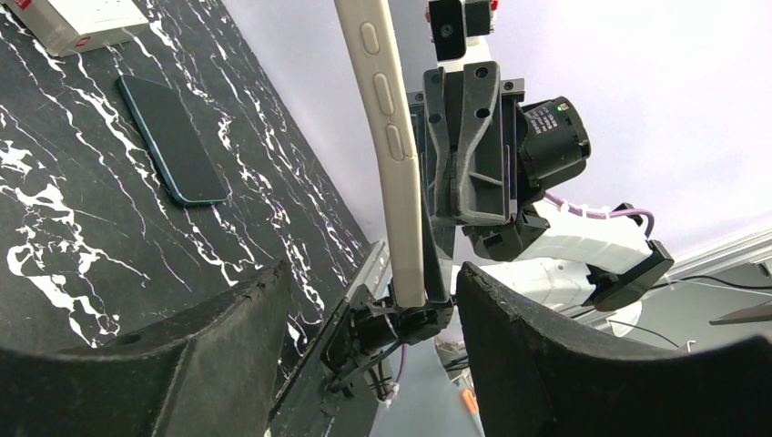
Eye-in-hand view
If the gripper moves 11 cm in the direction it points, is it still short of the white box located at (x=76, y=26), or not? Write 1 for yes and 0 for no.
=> 1
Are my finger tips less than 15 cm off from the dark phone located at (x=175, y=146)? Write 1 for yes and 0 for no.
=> 0
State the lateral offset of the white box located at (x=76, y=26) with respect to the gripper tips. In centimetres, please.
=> left 25.0 cm
